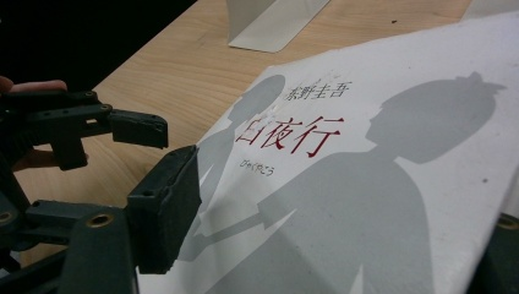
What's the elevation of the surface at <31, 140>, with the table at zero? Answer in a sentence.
It's 8.3 cm up.
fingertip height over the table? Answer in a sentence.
I'd estimate 5.4 cm.
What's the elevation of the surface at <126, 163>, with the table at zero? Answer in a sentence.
Its height is 0.0 cm.
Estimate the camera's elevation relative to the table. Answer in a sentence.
The camera is at 13.9 cm.
